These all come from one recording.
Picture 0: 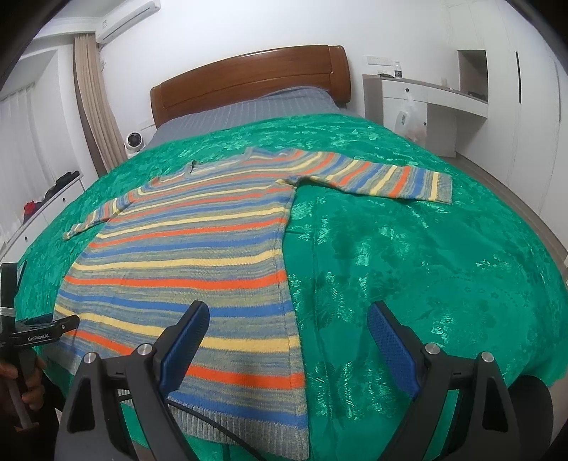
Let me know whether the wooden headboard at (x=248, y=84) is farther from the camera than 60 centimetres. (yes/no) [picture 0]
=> yes
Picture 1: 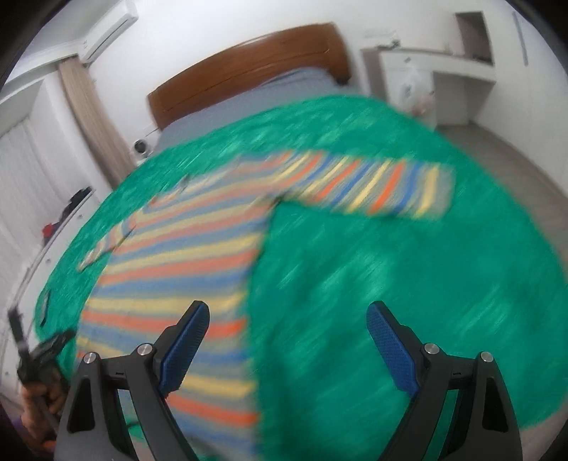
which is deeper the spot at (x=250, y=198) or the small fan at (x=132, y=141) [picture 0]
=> the small fan at (x=132, y=141)
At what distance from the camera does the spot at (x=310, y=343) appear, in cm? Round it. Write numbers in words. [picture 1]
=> fifteen centimetres
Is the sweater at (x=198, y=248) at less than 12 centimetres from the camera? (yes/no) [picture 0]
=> no
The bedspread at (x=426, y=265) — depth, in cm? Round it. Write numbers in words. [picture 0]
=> seventeen centimetres
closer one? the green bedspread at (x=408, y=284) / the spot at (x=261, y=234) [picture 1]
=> the green bedspread at (x=408, y=284)
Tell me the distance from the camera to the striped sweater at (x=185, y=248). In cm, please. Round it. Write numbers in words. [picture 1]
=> twenty-eight centimetres
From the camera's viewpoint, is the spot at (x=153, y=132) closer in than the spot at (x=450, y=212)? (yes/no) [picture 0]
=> no
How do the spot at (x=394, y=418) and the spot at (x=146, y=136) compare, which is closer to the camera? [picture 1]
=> the spot at (x=394, y=418)
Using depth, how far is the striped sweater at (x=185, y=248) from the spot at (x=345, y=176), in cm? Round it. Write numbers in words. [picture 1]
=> twenty-four centimetres
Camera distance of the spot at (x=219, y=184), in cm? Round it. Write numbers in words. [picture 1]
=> thirty-nine centimetres
